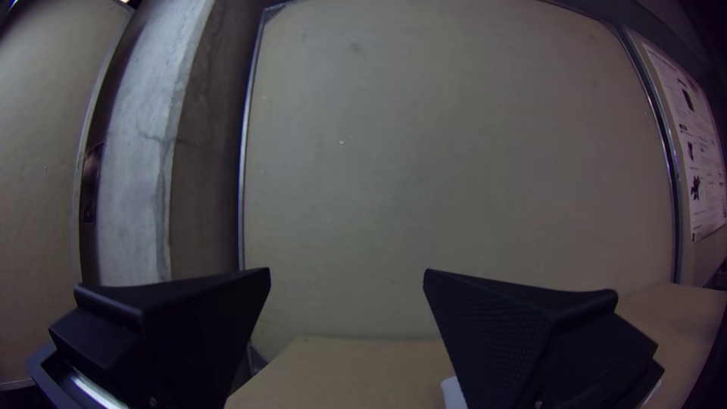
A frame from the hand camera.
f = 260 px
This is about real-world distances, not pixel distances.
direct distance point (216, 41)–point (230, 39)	7.9 cm
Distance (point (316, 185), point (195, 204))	30.1 cm
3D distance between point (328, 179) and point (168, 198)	37.6 cm
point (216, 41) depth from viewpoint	57.9 cm
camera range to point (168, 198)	46.9 cm
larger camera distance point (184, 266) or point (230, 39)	point (230, 39)
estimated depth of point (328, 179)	62.5 cm
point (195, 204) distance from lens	54.9 cm
